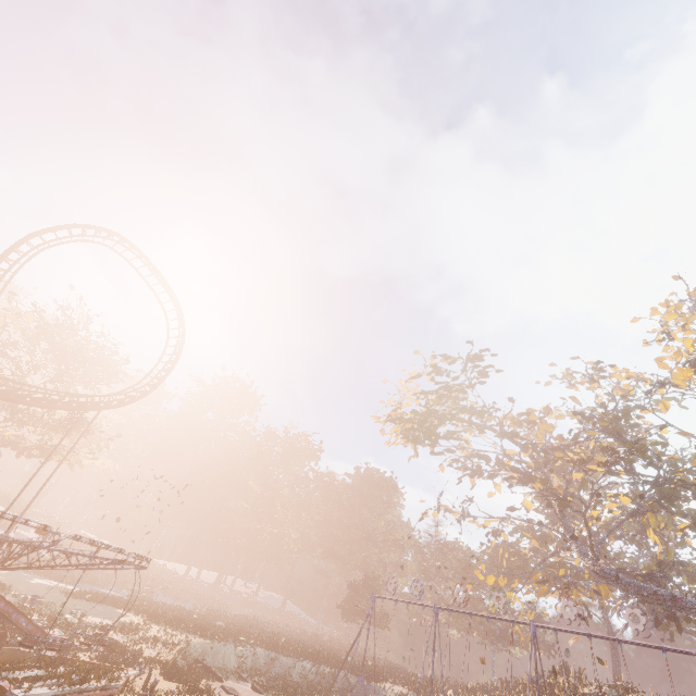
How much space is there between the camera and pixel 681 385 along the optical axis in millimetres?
27625

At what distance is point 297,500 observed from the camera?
74.8 metres

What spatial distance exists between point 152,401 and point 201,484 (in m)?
21.1

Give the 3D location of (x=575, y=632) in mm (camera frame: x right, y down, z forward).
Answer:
(9554, 11926, 14594)

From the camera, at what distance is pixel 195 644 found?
872 inches

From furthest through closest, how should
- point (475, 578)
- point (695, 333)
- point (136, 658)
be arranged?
point (475, 578) > point (695, 333) > point (136, 658)

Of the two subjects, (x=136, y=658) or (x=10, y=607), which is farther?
(x=136, y=658)

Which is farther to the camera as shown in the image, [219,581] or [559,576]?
[219,581]

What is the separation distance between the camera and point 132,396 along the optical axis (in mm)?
27359

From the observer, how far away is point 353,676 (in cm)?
2777

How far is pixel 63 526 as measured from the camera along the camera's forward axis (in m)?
55.5

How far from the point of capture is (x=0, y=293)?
989 inches

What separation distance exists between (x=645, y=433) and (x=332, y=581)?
72037 mm

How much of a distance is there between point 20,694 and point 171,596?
169 ft

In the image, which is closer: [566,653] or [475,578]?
[566,653]

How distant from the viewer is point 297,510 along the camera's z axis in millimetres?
69750

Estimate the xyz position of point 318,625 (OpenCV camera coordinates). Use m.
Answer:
(-6.37, 59.18, 74.12)

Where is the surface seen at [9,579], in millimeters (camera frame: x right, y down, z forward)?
(-24275, 16560, 24938)

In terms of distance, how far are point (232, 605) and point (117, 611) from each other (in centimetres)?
4657

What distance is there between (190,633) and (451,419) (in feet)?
83.0

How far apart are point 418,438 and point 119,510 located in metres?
60.7

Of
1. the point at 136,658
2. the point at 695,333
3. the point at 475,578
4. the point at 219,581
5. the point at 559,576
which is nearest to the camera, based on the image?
the point at 136,658

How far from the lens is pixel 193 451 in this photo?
66.4 metres
